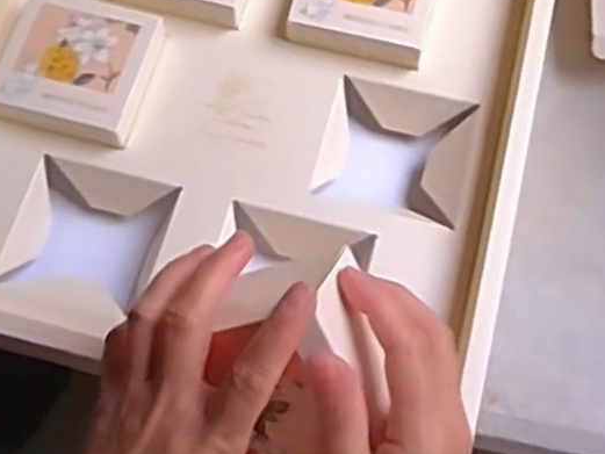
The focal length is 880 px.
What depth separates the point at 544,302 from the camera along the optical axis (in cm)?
53.8

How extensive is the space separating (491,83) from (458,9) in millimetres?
59

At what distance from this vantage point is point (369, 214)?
51.9 cm

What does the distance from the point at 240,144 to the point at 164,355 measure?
203 mm

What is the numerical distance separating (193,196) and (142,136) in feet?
0.17

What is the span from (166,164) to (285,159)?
2.82 inches

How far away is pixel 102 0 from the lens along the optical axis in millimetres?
564

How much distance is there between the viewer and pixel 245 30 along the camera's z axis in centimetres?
56.3

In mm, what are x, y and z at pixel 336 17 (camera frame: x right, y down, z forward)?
(21, -130, 545)

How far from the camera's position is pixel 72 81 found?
524mm

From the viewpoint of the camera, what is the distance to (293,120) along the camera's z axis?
0.54 meters

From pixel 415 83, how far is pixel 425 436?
10.79 inches

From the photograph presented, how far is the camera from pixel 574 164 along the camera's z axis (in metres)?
0.56

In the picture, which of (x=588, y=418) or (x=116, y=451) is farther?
(x=588, y=418)

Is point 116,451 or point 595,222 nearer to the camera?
point 116,451

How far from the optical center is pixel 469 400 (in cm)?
45.1

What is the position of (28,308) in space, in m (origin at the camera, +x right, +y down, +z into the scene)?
(-0.160, 0.047, 0.510)

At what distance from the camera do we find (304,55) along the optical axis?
1.835ft

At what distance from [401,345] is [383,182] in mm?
230

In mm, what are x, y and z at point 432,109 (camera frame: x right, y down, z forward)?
(82, -74, 554)
